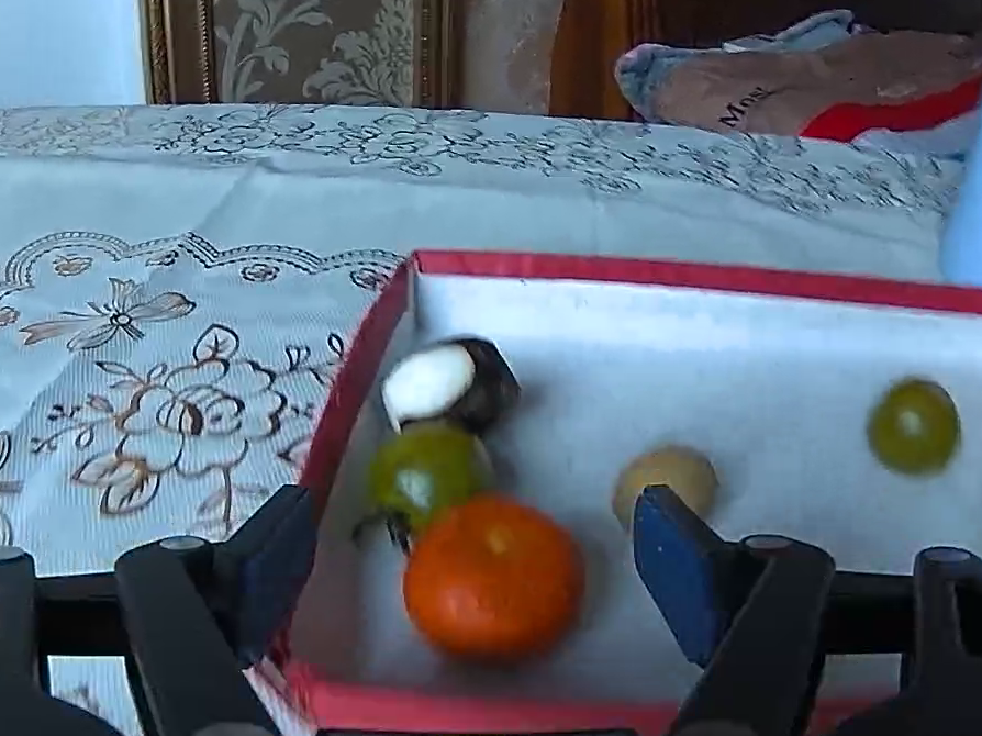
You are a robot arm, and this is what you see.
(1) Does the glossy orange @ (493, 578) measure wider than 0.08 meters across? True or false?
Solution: false
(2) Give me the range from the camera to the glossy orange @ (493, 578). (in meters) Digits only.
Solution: 0.181
